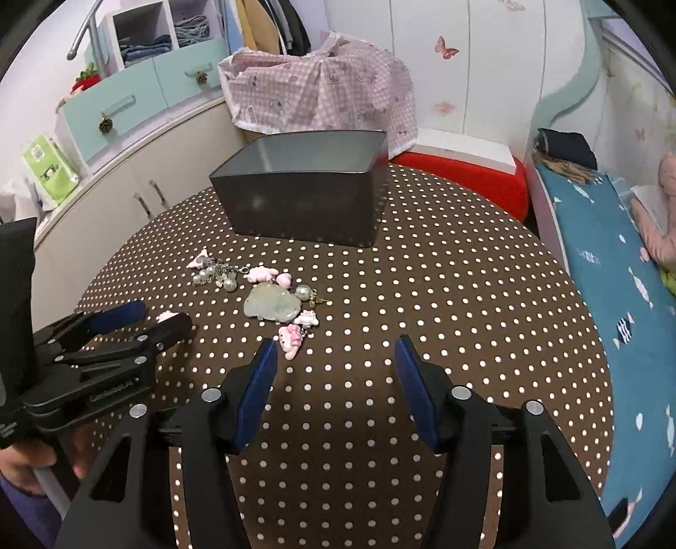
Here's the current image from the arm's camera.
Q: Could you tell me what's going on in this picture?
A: Robot grippers with blue-tipped fingers are in front of a round table with a brown polka-dot cover, holding a dark open box and a charm bracelet with a pale green stone, in a bedroom with a bed and cabinets.
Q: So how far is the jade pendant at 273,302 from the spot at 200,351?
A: Approximately 3 inches
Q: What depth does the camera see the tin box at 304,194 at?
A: Approximately 7 inches
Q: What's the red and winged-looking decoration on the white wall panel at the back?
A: A butterfly
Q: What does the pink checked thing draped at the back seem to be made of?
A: Fabric
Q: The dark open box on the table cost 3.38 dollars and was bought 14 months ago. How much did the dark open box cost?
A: 3.38 dollars
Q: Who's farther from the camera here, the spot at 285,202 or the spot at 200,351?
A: The spot at 285,202
